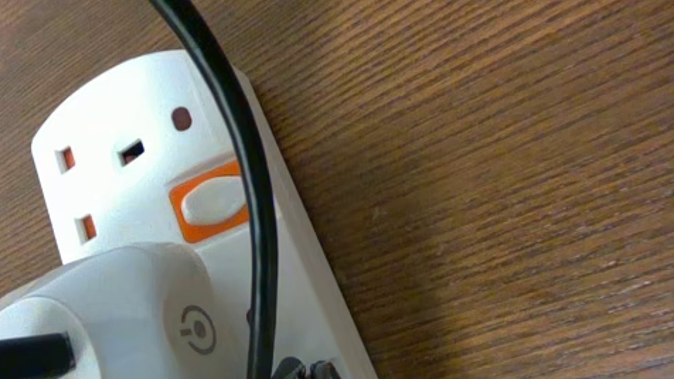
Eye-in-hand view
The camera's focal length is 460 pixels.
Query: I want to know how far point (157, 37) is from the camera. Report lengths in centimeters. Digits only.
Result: 15.6
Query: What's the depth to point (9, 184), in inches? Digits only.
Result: 6.8
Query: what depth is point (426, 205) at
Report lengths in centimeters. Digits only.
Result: 11.9
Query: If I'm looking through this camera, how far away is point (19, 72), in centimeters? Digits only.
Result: 17.9
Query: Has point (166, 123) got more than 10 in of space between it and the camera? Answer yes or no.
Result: No.
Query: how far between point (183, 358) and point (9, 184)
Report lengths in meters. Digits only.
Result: 0.143
